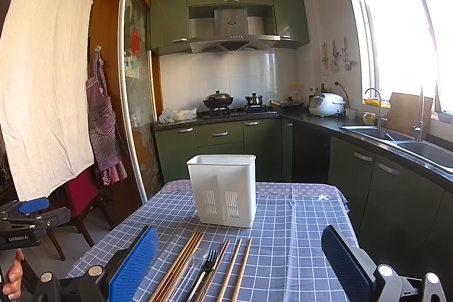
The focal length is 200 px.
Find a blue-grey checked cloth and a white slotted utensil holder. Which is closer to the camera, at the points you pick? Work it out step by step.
Blue-grey checked cloth: at (298, 278), depth ≈ 30.3 cm
White slotted utensil holder: at (224, 190), depth ≈ 42.5 cm
Compare the depths: 30.3 < 42.5
Answer: blue-grey checked cloth
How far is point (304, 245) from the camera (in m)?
0.378
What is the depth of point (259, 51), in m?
2.164
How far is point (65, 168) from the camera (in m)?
0.852
